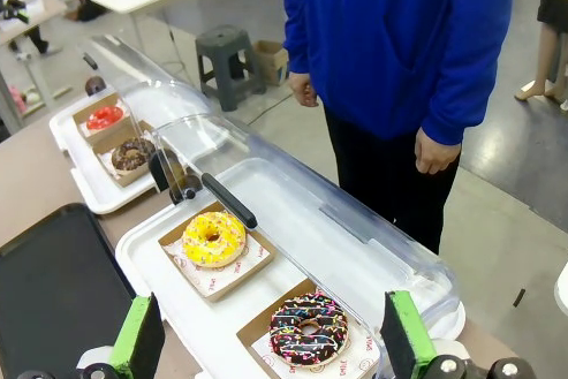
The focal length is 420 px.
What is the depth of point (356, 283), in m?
0.422
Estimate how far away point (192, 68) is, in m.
2.979
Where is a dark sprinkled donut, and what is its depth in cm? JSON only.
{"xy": [302, 349], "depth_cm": 45.1}
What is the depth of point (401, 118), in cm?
79.5
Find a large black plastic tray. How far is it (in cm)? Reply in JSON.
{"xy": [59, 295], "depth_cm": 58.0}
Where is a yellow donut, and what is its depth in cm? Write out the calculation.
Location: (214, 237)
Edges: (182, 240), (245, 240)
Apparent span = 245 - 182 = 63 px
True span ≈ 9.5 cm
Depth = focal length * true span / apparent span = 420 * 9.5 / 63 = 63.3 cm
